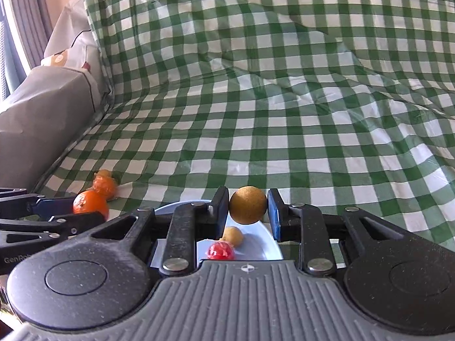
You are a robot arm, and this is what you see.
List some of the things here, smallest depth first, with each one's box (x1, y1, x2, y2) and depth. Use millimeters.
- red ball: [207, 241, 234, 260], 234 mm
- light blue plate: [150, 200, 283, 268], 251 mm

